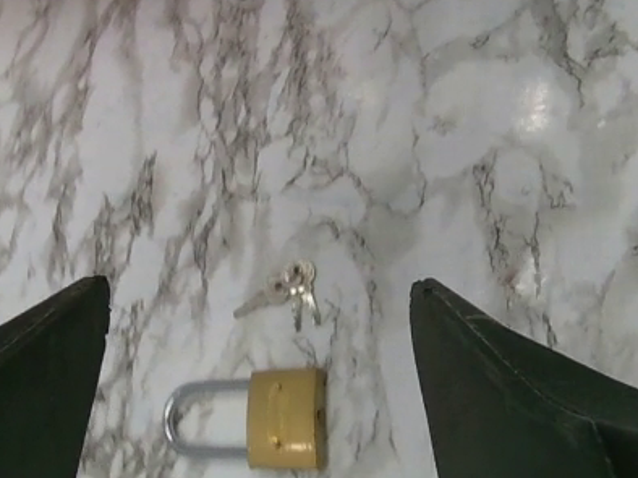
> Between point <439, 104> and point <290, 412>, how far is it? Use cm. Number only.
21.1
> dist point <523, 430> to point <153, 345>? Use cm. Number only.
39.4
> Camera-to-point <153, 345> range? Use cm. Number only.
44.7
